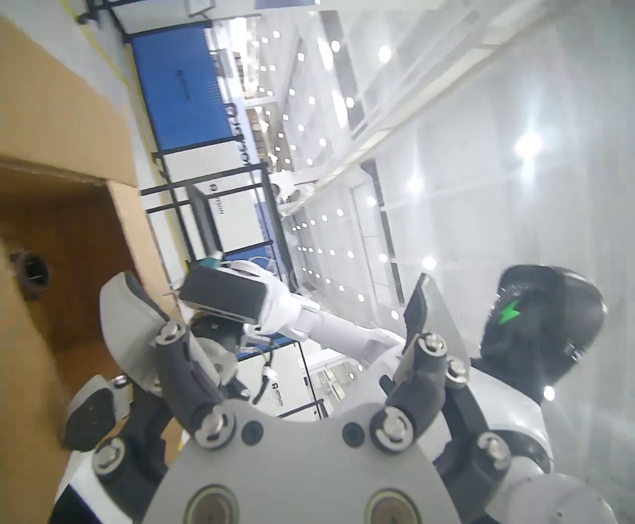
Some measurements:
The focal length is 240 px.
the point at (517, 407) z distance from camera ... 0.34 metres.
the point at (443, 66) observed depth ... 3.47 metres.
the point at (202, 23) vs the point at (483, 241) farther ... The point at (483, 241).
